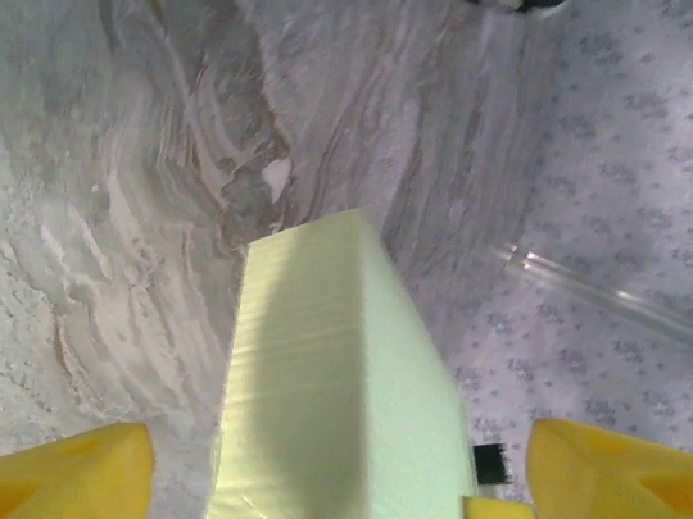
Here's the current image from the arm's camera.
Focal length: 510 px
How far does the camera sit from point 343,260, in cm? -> About 14.7 cm from the camera.
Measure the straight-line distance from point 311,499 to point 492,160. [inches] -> I'd say 18.0 in.
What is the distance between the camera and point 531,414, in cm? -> Close to 79.6 cm.
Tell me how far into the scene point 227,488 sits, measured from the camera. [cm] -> It's roughly 11.5 cm from the lens.
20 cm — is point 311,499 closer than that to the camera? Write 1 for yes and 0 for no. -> 1
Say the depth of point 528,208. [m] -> Depth: 0.796 m.
